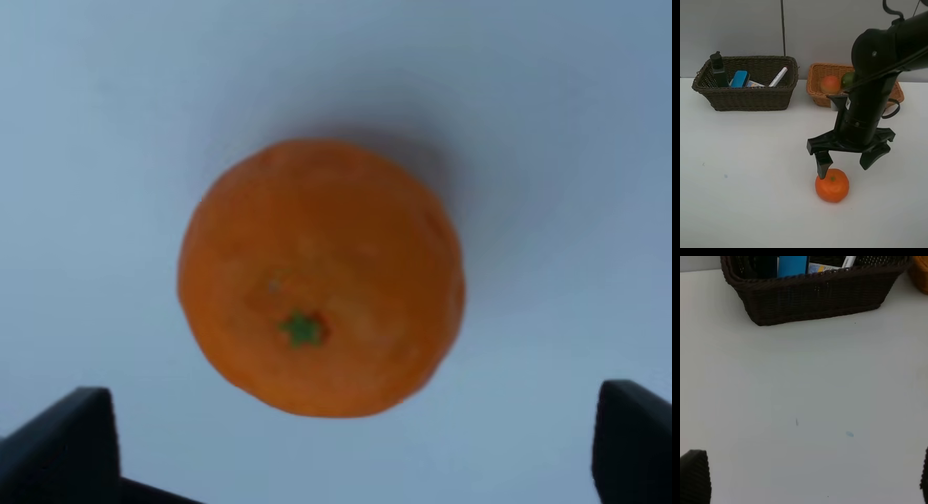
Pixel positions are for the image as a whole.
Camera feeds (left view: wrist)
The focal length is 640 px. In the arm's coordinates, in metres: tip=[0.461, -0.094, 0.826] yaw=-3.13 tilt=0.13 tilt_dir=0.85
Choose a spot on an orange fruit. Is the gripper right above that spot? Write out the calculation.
Orange fruit: pixel (321, 280)
Going straight down, the gripper lands at: (357, 315)
Error right in the image: about -0.009 m
Error up in the image: about 0.008 m
Image right, in the arm's axes = (cos(yaw), sin(yaw)) = (cos(-3.13), sin(-3.13)) = (-1.000, -0.012)
Image up, in the arm's axes = (-sin(yaw), cos(yaw)) = (0.012, -1.000)
Move = error right * image right + error up * image up = -0.009 * (-1.000, -0.012) + 0.008 * (0.012, -1.000) = (0.009, -0.008) m
Goal = tip + move = (0.461, -0.094) + (0.009, -0.008) = (0.470, -0.102) m
Length of the move = sqrt(0.009^2 + (-0.008)^2) = 0.012 m
Lined up (within 0.02 m)? 0.012 < 0.02, so yes
